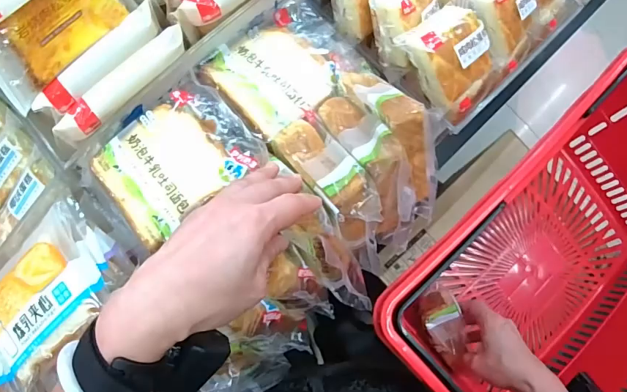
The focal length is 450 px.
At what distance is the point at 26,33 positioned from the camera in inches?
11.05

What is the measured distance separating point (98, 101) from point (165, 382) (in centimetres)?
22.1

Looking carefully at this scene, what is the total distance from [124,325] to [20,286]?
0.166m

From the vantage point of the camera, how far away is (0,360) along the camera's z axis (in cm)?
29.9

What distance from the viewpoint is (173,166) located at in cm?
35.8

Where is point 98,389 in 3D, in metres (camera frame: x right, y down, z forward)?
(-0.116, 0.100, 0.205)

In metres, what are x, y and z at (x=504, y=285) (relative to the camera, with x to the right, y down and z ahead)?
(0.275, 0.125, 0.600)

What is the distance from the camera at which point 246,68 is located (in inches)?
15.70

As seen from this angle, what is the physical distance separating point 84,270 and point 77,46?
184mm

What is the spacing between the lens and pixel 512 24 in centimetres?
44.3

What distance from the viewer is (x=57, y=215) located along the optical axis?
13.13 inches

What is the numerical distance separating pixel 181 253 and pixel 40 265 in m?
0.160

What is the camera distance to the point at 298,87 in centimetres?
40.3

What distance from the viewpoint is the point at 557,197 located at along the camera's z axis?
24.67 inches

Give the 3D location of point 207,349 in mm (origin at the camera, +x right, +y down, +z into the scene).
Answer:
(-65, 92, 258)

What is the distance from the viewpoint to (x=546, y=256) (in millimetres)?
606
